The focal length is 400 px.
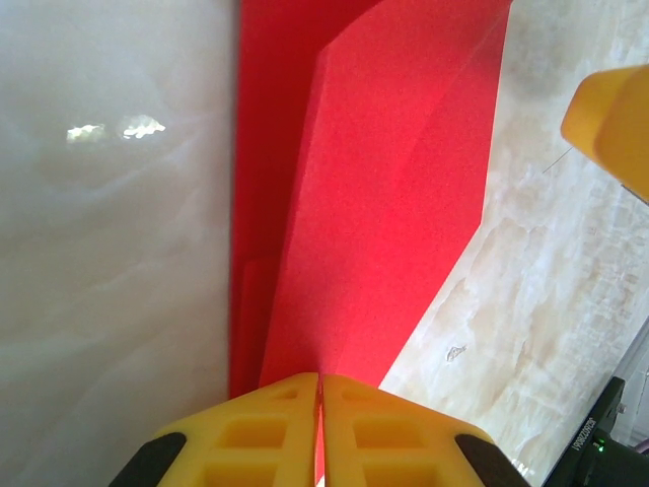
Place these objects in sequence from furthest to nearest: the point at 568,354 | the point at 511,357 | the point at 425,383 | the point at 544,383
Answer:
the point at 568,354, the point at 544,383, the point at 511,357, the point at 425,383

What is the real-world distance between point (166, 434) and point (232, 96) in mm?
58

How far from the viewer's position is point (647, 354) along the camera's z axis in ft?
1.718

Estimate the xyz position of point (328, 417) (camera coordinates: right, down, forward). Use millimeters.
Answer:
(2, 30, 70)

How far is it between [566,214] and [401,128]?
14.4 centimetres

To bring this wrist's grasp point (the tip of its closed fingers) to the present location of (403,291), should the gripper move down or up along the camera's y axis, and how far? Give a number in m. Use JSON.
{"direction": "up", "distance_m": 0.021}

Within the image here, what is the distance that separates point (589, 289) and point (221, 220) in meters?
0.276

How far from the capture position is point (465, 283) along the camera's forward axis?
0.474 ft

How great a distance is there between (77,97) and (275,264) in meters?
0.045

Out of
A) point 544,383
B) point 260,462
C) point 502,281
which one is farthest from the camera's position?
point 544,383

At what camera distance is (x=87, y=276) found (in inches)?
2.45

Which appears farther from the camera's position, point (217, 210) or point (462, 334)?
point (462, 334)

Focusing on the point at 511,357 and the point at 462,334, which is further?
the point at 511,357

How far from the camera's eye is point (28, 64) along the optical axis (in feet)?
0.169

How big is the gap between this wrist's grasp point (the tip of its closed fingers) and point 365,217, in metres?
0.043

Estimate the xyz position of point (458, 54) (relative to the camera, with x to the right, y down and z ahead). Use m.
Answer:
(0.038, -0.052, 0.107)

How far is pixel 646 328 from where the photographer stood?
485 millimetres

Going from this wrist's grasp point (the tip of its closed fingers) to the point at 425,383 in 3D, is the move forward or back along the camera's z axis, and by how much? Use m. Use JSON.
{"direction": "forward", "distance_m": 0.050}

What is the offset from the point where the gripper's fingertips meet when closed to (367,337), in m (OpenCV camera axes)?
(0.013, -0.010, 0.016)

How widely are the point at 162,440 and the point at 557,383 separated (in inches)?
11.21

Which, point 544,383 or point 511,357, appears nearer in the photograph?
point 511,357

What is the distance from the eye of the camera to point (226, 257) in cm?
7.8

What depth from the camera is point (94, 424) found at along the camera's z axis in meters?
0.069

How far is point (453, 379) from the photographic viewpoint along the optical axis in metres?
0.159

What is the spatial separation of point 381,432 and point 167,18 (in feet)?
0.255

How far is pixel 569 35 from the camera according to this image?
151 mm

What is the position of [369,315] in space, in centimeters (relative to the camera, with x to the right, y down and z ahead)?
(1.4, 1.8, 10.7)
